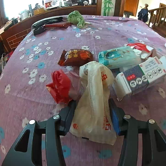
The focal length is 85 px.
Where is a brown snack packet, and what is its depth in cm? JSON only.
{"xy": [77, 57], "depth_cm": 16.0}
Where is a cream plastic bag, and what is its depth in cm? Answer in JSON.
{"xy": [94, 97], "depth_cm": 10.1}
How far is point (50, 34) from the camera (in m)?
0.297
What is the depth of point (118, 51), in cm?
16.7
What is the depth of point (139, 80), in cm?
10.5
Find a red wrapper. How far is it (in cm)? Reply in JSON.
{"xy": [60, 85], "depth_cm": 9.5}
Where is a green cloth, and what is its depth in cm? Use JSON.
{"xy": [76, 18], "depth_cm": 34.3}
